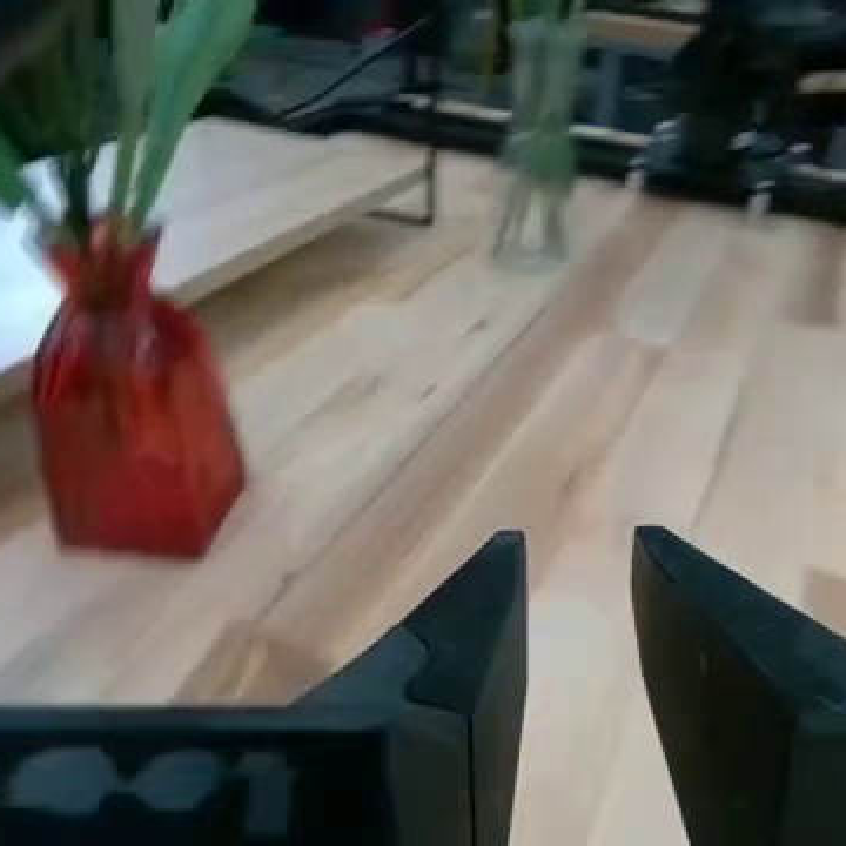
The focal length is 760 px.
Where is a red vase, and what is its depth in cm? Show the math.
Location: (144, 468)
Opposite edges: (91, 251), (163, 552)
Size in the image = √((163 − 91)² + (552 − 251)²) = 309 px
True size ≈ 10.4 cm
Distance from the camera = focal length × true size ÷ size in the image = 760 × 10.4 ÷ 309 = 25.6 cm
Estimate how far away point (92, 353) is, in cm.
23.1
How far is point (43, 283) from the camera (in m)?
0.331
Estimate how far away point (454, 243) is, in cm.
53.3
